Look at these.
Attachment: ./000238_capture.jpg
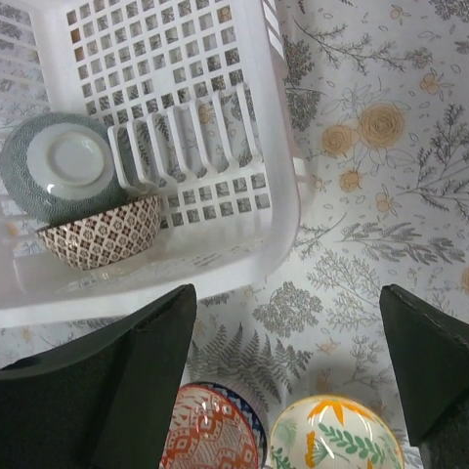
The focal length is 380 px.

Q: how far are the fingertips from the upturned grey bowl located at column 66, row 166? about 288 mm
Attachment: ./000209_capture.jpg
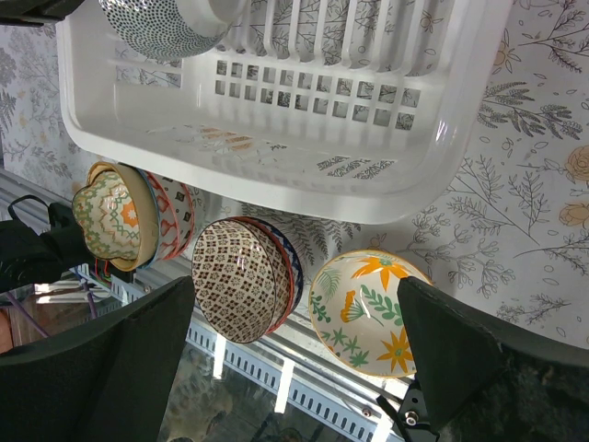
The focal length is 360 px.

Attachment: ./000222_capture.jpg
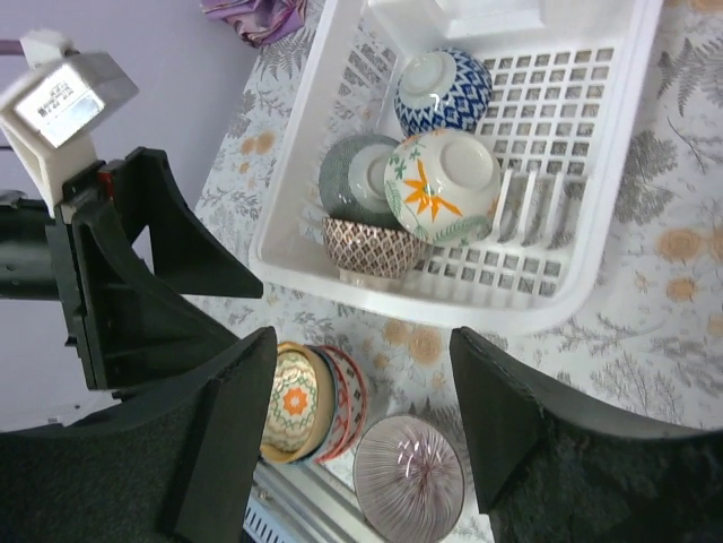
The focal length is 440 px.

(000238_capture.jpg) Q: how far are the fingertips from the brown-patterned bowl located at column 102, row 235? about 237 mm
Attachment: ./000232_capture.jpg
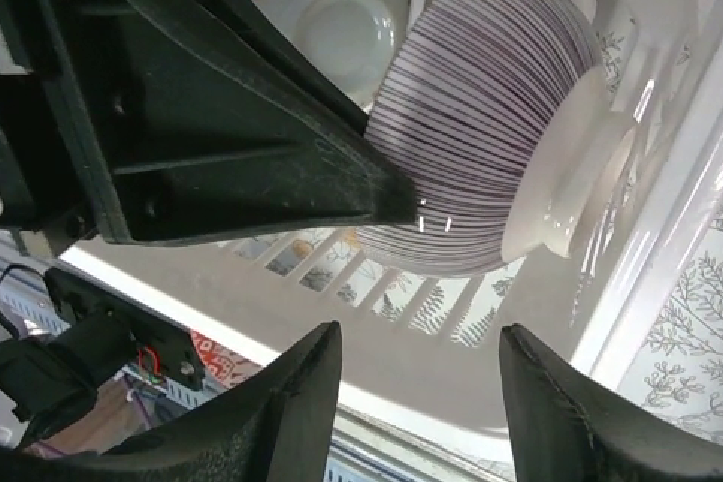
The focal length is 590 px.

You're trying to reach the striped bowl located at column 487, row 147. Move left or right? right
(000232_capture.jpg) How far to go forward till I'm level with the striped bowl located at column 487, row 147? about 37 mm
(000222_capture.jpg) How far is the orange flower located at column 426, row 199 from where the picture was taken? about 397 mm
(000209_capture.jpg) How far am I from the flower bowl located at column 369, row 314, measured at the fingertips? about 244 mm
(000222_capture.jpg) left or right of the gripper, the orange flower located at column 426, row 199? right
